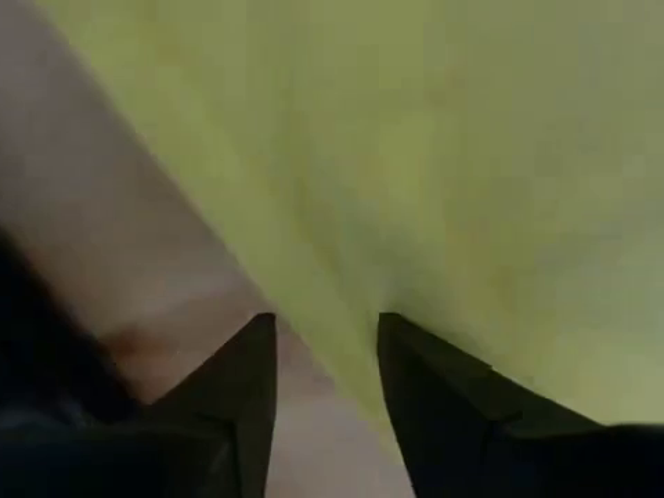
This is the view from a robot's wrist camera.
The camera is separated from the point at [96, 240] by five inches.
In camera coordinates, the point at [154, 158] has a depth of four inches.
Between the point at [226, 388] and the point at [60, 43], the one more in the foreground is the point at [226, 388].
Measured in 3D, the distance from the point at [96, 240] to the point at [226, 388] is three inches.
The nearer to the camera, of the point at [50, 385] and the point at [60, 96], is the point at [60, 96].
